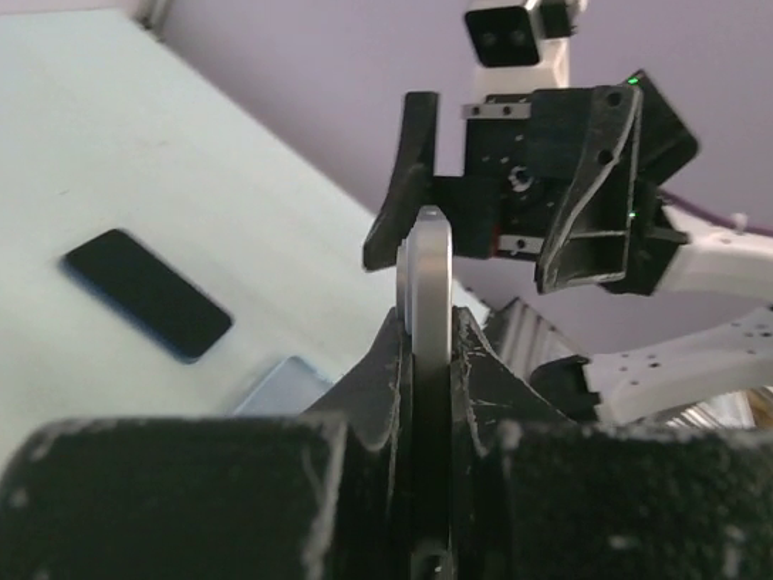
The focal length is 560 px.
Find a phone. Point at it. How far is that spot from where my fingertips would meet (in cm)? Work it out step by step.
Where the fingertips would meet: pixel (432, 309), depth ≈ 14.9 cm
Phone: pixel (124, 273), depth ≈ 50.3 cm
Ahead = object depth − fingertip depth = 50.3 − 14.9 = 35.4 cm
Right of the fingertips ≈ -28.6 cm
Down from the fingertips ≈ 1.0 cm
Distance = √(ahead² + right² + down²) = √(35.4² + (-28.6)² + 1.0²) = 45.5 cm
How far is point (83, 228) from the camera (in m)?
0.518
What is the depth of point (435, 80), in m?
0.789
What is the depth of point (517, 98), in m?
0.335
